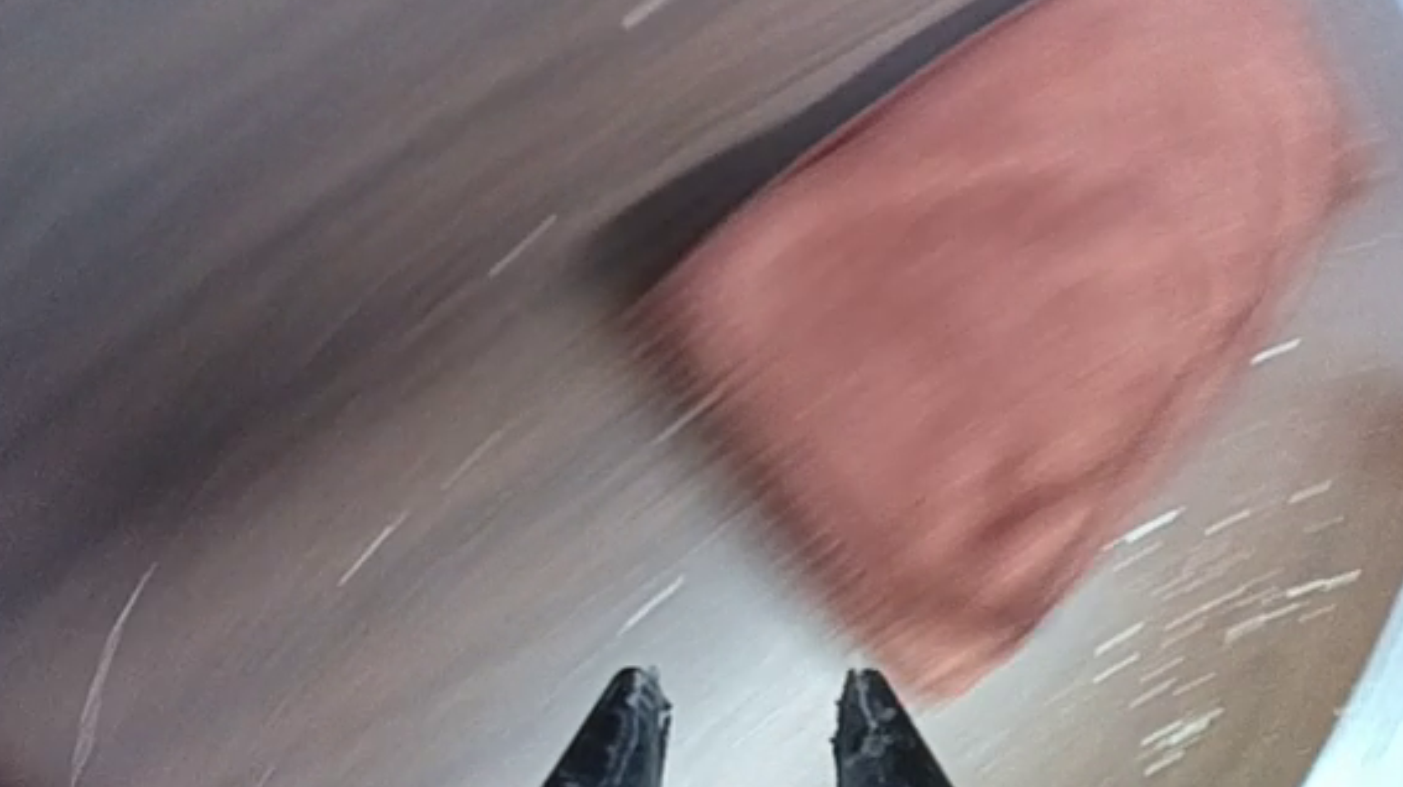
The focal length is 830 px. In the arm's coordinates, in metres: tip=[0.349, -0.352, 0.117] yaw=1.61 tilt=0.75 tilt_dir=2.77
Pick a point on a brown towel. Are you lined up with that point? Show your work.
Brown towel: at (956, 332)
Going straight down, the gripper lands at: (595, 600)
Gap right in the image: about 0.101 m
Gap up in the image: about 0.072 m
Image right, in the arm's axes = (cos(yaw), sin(yaw)) = (cos(1.61), sin(1.61)) = (-0.039, 0.999)
Image up, in the arm's axes = (-sin(yaw), cos(yaw)) = (-0.999, -0.039)
Move = gap right * image right + gap up * image up = 0.101 * (-0.039, 0.999) + 0.072 * (-0.999, -0.039) = (-0.076, 0.098) m
New position = tip + move = (0.349, -0.352) + (-0.076, 0.098) = (0.273, -0.254) m
Distance to move = sqrt((-0.076)^2 + 0.098^2) = 0.124 m
Lined up (within 0.02 m)? 0.124 >= 0.02, so no
